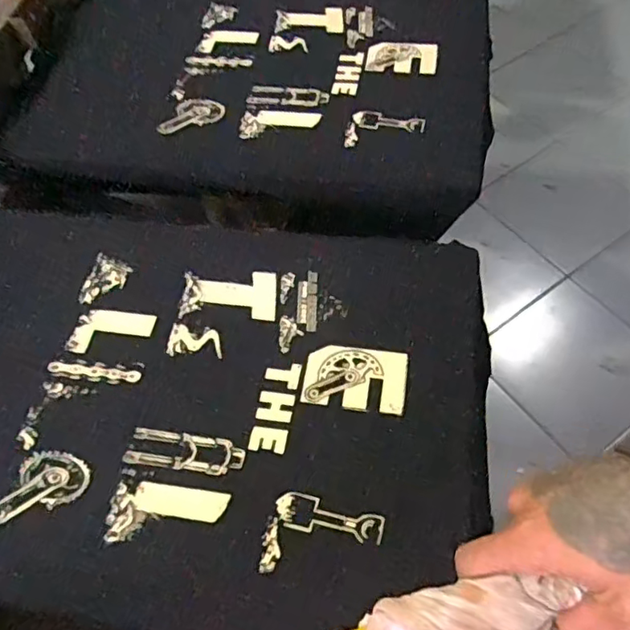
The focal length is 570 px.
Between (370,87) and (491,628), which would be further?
(370,87)

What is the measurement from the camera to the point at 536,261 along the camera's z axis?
5.468 feet

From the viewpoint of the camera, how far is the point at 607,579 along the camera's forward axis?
0.267 metres

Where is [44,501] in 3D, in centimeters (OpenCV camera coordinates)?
(-23.4, 16.2, 49.7)

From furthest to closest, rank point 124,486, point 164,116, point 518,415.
point 518,415 > point 164,116 > point 124,486

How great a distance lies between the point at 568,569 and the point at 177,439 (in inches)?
13.70

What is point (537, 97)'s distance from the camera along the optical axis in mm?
1717

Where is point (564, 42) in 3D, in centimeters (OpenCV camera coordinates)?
(68.8, -75.3, 158.8)

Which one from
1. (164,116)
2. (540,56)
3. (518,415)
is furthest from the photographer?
(540,56)

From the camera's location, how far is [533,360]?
157.0 cm

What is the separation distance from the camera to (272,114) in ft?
2.407

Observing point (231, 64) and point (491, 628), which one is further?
point (231, 64)

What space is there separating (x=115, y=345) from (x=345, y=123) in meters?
0.390

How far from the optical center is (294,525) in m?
0.480

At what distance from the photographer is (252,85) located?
2.508ft

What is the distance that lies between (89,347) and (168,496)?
0.180 metres

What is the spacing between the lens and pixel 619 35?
5.134 feet

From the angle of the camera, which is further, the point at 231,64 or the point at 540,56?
the point at 540,56

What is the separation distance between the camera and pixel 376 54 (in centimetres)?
78.0

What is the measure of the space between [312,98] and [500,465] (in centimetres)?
100.0

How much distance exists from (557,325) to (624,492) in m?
1.397

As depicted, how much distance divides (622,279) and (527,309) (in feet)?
0.870

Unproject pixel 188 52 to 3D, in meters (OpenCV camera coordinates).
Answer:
(-0.176, -0.364, 0.802)
